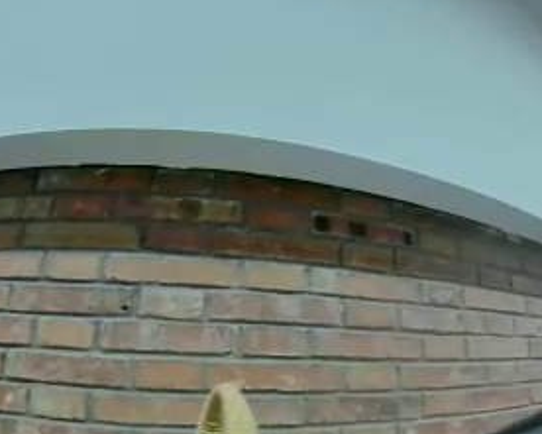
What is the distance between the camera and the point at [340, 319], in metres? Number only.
0.502
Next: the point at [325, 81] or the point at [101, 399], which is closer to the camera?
point at [101, 399]
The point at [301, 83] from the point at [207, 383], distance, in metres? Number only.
0.532
